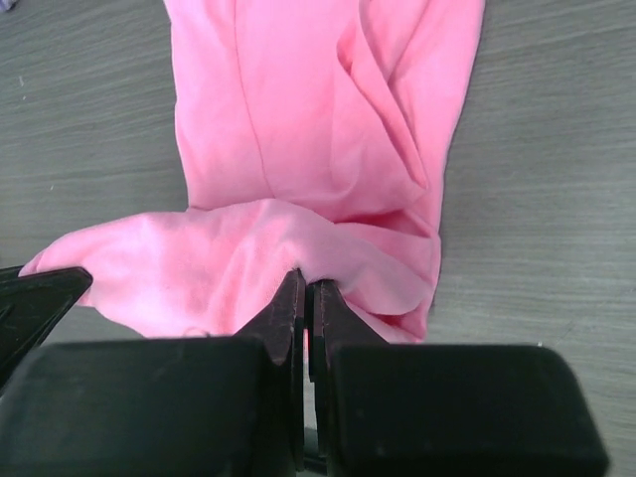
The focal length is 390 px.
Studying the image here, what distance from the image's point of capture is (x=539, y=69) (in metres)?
0.227

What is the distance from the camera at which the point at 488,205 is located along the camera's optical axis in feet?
0.818

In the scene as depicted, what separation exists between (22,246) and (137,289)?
37.8cm

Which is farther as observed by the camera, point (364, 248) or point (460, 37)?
point (460, 37)

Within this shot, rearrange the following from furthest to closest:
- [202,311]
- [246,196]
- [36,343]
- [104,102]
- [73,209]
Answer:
[73,209] → [104,102] → [246,196] → [36,343] → [202,311]

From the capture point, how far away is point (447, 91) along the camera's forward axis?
9.47 inches

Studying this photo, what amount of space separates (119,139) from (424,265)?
307mm

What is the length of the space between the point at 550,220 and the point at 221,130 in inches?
9.52

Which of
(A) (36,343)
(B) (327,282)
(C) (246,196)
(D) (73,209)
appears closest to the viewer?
(B) (327,282)

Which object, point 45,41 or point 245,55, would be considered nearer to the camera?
point 245,55

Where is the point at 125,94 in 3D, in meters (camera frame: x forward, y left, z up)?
(0.360, 0.181, 0.134)

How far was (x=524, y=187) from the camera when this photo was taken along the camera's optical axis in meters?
0.239

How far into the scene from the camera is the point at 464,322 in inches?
10.49

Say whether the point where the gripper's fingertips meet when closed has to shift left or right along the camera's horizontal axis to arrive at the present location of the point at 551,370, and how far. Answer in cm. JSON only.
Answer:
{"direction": "right", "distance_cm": 2.3}

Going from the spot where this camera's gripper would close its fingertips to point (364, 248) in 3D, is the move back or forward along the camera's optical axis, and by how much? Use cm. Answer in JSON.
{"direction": "forward", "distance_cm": 3.2}

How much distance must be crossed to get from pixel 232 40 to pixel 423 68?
0.476 feet

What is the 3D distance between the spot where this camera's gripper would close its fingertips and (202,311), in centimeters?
5.9

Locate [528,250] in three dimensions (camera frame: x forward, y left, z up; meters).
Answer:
(0.244, -0.132, -0.008)

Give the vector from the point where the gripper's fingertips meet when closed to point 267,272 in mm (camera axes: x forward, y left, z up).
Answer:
(7, 18, 4)

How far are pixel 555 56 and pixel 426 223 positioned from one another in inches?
4.75

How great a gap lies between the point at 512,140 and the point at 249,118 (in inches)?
7.27

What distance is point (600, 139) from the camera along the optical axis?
0.722ft

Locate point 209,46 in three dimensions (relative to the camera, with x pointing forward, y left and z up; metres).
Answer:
(0.295, 0.084, 0.146)

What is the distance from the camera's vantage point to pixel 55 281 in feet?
0.664

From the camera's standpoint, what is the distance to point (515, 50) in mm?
231

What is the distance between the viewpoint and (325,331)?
87mm
